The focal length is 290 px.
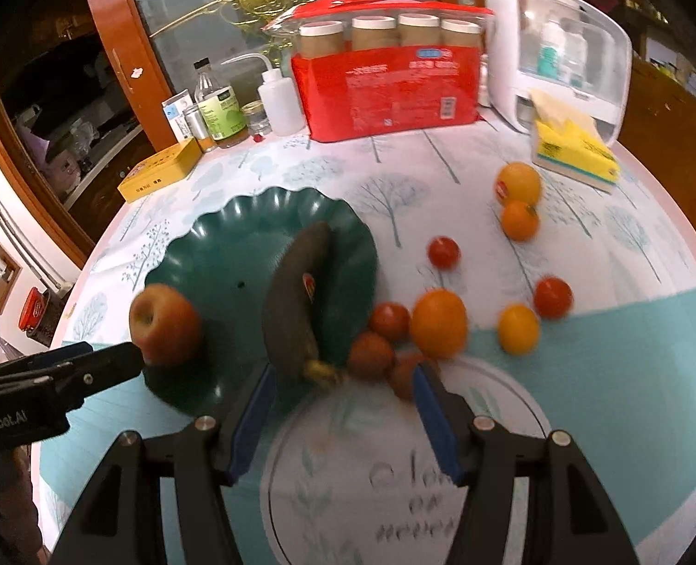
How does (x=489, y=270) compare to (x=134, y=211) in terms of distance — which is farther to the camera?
(x=134, y=211)

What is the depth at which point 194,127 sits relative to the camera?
452mm

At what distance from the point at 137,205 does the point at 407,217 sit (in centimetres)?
51.9

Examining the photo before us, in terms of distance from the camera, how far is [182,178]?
0.443 metres

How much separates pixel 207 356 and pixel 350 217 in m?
0.175

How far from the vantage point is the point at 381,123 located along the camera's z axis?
377 millimetres

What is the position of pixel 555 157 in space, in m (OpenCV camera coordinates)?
(0.281, -0.173, 0.278)

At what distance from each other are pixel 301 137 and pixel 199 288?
0.323 metres

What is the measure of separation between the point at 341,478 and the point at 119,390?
240 mm

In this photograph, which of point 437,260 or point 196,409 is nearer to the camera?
point 196,409

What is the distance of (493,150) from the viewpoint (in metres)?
0.338

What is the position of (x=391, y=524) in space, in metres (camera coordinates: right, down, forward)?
(0.028, 0.148, 0.125)

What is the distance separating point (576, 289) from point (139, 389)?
421 millimetres

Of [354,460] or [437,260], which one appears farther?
[437,260]

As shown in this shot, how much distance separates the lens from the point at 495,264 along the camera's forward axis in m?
0.226

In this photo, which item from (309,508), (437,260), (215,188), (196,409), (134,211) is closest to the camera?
(309,508)

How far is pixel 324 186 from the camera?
0.329 m

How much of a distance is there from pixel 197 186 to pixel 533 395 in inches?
20.46

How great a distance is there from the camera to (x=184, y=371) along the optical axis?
0.650 feet

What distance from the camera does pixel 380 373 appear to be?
16.7 cm

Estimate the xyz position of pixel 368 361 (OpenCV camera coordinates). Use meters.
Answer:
(0.012, 0.048, 0.167)

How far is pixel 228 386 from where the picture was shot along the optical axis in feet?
0.627

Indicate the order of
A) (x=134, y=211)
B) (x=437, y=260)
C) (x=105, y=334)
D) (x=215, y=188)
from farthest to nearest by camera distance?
(x=134, y=211) → (x=215, y=188) → (x=105, y=334) → (x=437, y=260)
